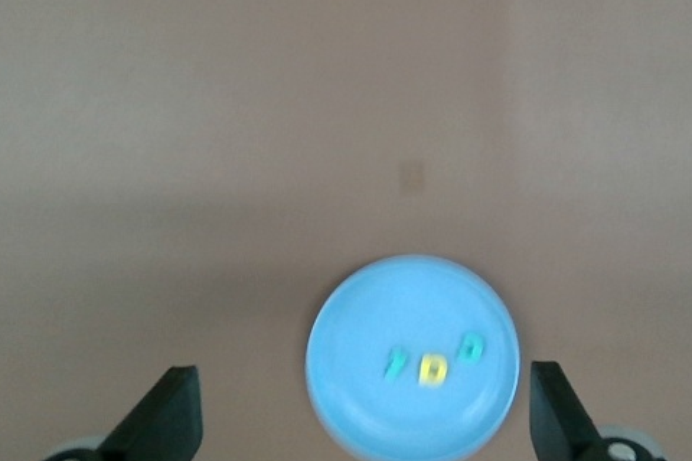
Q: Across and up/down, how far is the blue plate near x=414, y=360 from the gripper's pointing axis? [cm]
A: Right by 2.0 centimeters and down by 15.8 centimeters
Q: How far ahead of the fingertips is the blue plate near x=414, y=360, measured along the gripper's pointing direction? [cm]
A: 36.1 centimeters
